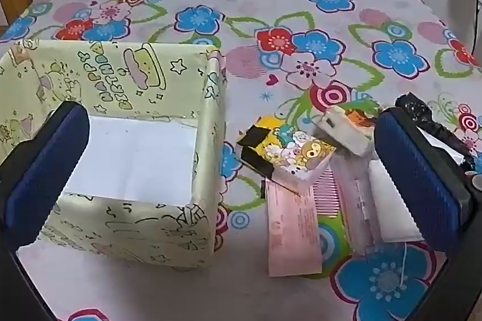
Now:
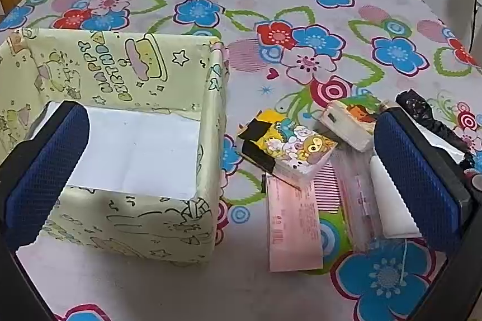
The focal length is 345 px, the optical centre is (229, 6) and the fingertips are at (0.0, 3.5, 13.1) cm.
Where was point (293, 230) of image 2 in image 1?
[292, 235]
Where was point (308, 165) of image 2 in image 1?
[306, 171]
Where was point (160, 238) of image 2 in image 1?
[158, 244]
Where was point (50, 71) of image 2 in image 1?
[51, 81]
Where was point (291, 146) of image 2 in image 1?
[289, 151]
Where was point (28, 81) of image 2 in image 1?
[30, 92]
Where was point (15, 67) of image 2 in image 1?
[17, 78]
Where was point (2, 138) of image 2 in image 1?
[5, 147]
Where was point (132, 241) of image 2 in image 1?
[132, 247]
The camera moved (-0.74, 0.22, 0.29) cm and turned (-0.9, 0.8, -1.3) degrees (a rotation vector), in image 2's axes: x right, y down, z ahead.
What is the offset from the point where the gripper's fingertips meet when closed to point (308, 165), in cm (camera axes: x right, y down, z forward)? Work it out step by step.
Match in image 1: (306, 171)
Lens distortion: noticeable, but triangulation still works here
Without the rotation = (306, 171) rotated by (0.9, -0.8, 1.3) degrees = (297, 166)
Disparity in x = 297 − 308 = -11 px
Pixels from centre = 297 − 229 = 68 px
Depth = (focal length × move right − pixels from centre × move ahead) ÷ disparity = (345 × (-0.74) − 68 × 0.29) ÷ (-11) = (-255.3 − 19.72) ÷ (-11) = -275.02 ÷ (-11) = 25.0 cm
Right of the camera ≈ 6.3 cm
Down from the camera ≈ 12.8 cm
Offset = (right, down, depth) − fingertips = (6.3, 12.8, 25.0) − (0.0, 3.5, 13.1) = (6.3, 9.3, 11.9) cm
If I closed now, would that point be between the fingertips? no
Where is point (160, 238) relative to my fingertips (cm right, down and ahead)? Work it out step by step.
Match in image 1: (158, 244)
Lens distortion: too large to triangulate
Depth by eye ≈ 16.7 cm
Right of the camera ≈ -4.1 cm
Down from the camera ≈ 13.7 cm
Offset = (right, down, depth) − fingertips = (-4.1, 13.7, 16.7) − (0.0, 3.5, 13.1) = (-4.1, 10.2, 3.6) cm
If I closed now, would that point be between the fingertips? no
